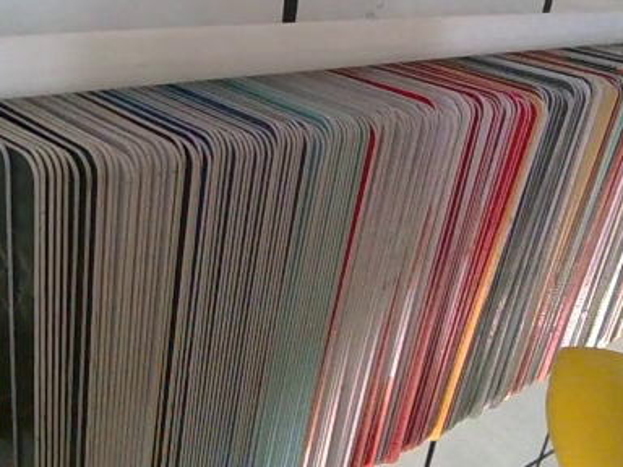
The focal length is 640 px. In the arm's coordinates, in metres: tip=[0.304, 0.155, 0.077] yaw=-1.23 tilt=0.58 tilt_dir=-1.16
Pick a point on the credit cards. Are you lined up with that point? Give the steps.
Credit cards: pixel (344, 273)
Going straight down, the gripper lands at: (229, 352)
Offset right in the image ≈ 0.022 m
Offset up in the image ≈ 0.006 m
Image right, in the arm's axes = (cos(yaw), sin(yaw)) = (cos(-1.23), sin(-1.23)) = (0.334, -0.942)
Image up, in the arm's axes = (-sin(yaw), cos(yaw)) = (0.942, 0.334)
Move = offset right * image right + offset up * image up = 0.022 * (0.334, -0.942) + 0.006 * (0.942, 0.334) = (0.013, -0.019) m
New position = tip + move = (0.304, 0.155) + (0.013, -0.019) = (0.317, 0.136) m
Length of the move = sqrt(0.013^2 + (-0.019)^2) = 0.023 m
Lined up (within 0.02 m)? 0.023 >= 0.02, so no
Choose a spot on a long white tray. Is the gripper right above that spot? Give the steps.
Long white tray: pixel (214, 55)
Going straight down, the gripper lands at: (229, 352)
Offset right in the image ≈ 0.008 m (measured parallel to the ground, though from here the point appears left of the landing spot)
Offset up in the image ≈ 0.043 m
Image right, in the arm's axes = (cos(yaw), sin(yaw)) = (cos(-1.23), sin(-1.23)) = (0.334, -0.942)
Image up, in the arm's axes = (-sin(yaw), cos(yaw)) = (0.942, 0.334)
Move = offset right * image right + offset up * image up = 0.008 * (0.334, -0.942) + 0.043 * (0.942, 0.334) = (0.043, 0.007) m
New position = tip + move = (0.304, 0.155) + (0.043, 0.007) = (0.347, 0.162) m
Length of the move = sqrt(0.043^2 + 0.007^2) = 0.044 m
Lined up (within 0.02 m)? 0.044 >= 0.02, so no
